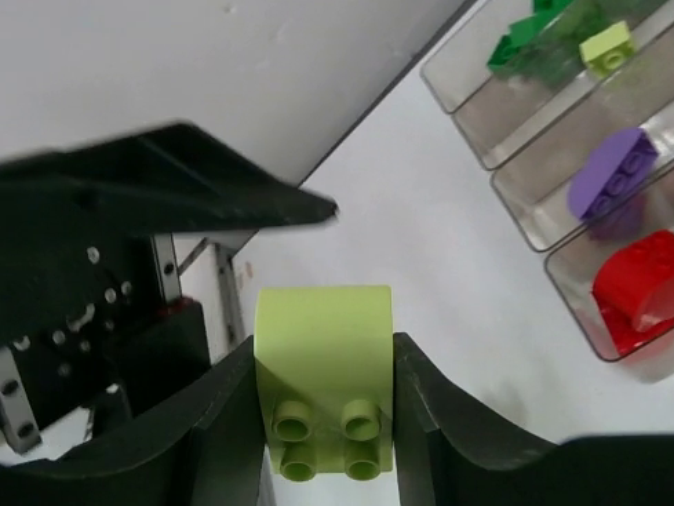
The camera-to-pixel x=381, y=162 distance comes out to 57.4 centimetres.
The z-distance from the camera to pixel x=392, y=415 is 12.6 centimetres.
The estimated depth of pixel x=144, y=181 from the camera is 20.3 centimetres.
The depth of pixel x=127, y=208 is 17.8 centimetres.
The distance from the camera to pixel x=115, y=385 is 23.6 centimetres.
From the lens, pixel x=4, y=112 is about 59.3 centimetres away.
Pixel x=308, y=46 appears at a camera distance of 64.2 centimetres.
